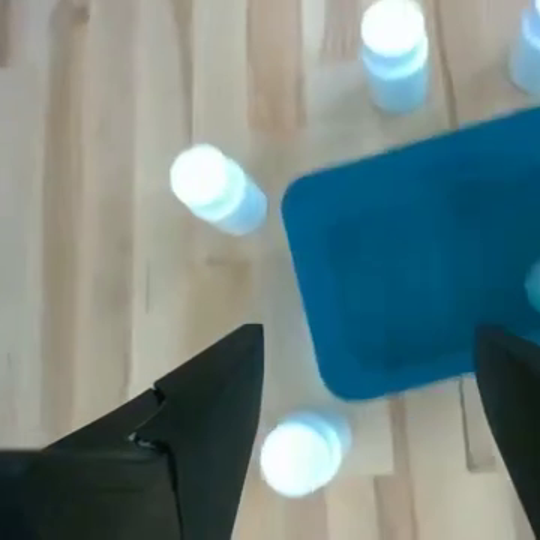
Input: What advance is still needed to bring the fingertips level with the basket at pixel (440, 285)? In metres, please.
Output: The basket at pixel (440, 285) is 0.197m ahead.
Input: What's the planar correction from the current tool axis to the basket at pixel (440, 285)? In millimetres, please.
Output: Move 58mm right and 66mm down.
